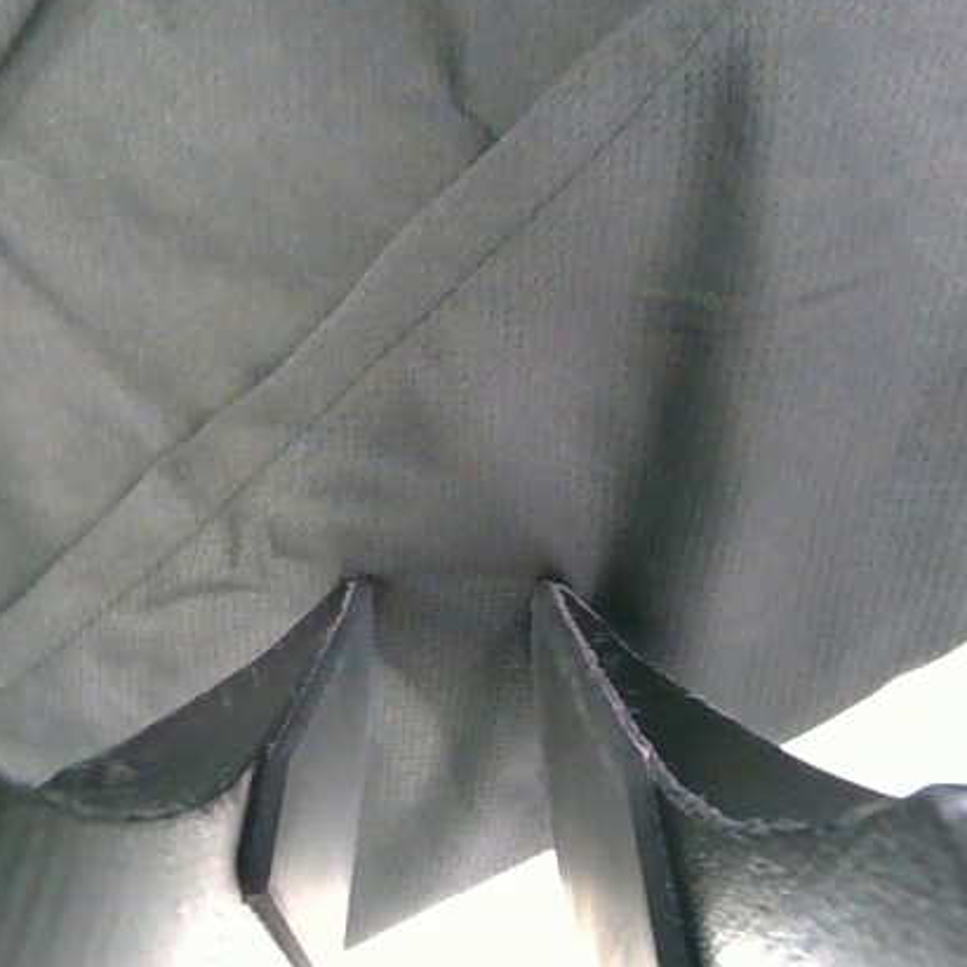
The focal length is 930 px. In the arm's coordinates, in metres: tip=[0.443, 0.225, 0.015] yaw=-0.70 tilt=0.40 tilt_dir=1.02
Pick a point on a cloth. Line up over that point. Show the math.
Cloth: pixel (170, 274)
Where the gripper would land: (450, 605)
Offset right in the picture ~ -0.038 m
Offset up in the picture ~ 0.053 m
Picture right, in the arm's axes = (cos(yaw), sin(yaw)) = (cos(-0.70), sin(-0.70)) = (0.765, -0.644)
Picture up, in the arm's axes = (-sin(yaw), cos(yaw)) = (0.644, 0.765)
Move = offset right * picture right + offset up * picture up = -0.038 * (0.765, -0.644) + 0.053 * (0.644, 0.765) = (0.005, 0.065) m
New position = tip + move = (0.443, 0.225) + (0.005, 0.065) = (0.448, 0.290) m
Length of the move = sqrt(0.005**2 + 0.065**2) = 0.065 m
Already lined up (within 0.02 m)? 0.065 >= 0.02, so no
